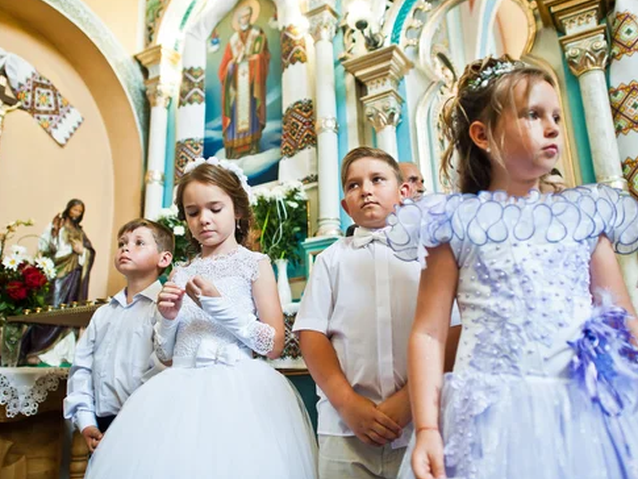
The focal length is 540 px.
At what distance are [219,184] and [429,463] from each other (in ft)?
3.73

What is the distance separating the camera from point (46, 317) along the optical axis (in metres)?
2.63

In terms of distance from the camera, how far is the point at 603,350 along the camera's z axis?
0.83 metres

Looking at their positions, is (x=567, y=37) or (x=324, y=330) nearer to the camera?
(x=324, y=330)

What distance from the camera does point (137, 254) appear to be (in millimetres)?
2026

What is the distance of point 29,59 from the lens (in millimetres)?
4609

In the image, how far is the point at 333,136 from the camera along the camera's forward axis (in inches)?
140

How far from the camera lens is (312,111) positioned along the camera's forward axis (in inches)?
152

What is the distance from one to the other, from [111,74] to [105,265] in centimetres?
170

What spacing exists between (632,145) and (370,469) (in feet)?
7.38

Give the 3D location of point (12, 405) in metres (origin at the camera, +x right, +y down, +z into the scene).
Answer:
(-1.24, 0.67, 2.22)

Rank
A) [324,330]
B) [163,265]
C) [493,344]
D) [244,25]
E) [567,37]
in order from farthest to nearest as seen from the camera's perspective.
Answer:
[244,25], [567,37], [163,265], [324,330], [493,344]

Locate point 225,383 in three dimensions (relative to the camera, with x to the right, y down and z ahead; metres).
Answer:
(-0.24, 0.38, 1.42)

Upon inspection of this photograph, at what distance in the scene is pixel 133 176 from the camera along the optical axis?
486 centimetres

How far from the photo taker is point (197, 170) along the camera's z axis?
1727mm

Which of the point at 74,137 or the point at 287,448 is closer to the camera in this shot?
the point at 287,448

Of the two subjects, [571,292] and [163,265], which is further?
[163,265]

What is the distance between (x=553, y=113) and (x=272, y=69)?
141 inches

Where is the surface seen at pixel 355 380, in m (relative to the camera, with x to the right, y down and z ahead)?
(0.09, 0.33, 1.27)

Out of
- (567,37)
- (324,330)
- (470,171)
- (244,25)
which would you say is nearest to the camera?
(470,171)

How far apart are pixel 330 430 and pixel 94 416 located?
3.11 feet

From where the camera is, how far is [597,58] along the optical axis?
2758 mm

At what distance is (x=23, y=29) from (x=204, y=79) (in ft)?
5.14
